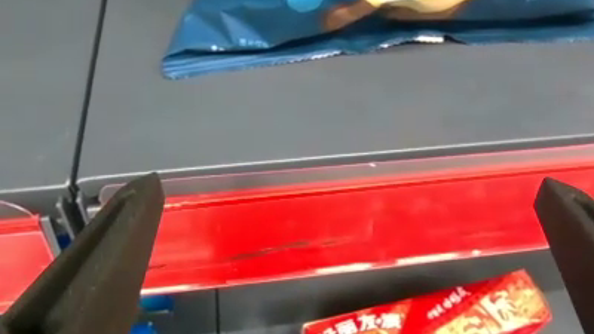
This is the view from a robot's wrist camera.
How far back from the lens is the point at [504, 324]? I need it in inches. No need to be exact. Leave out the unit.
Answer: 17
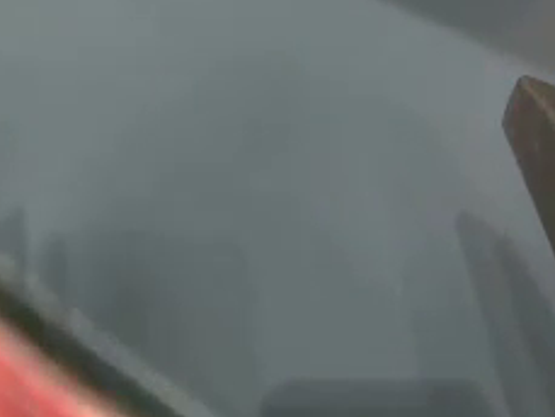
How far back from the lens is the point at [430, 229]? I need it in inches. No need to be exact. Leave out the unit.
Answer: 8
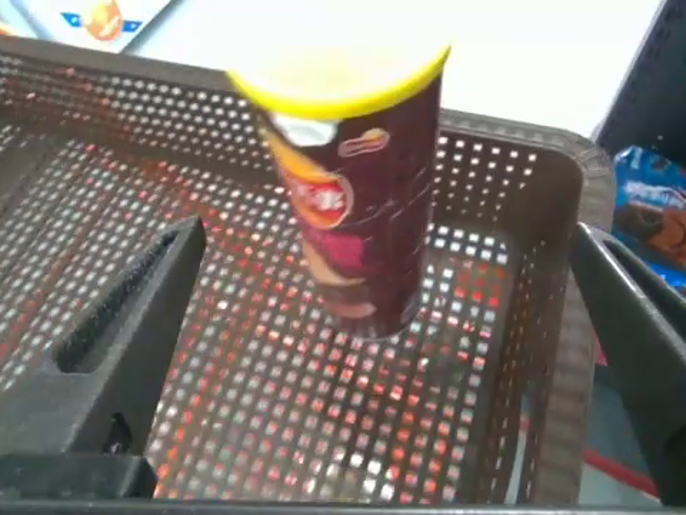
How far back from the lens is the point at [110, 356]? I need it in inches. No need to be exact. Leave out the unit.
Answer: 3
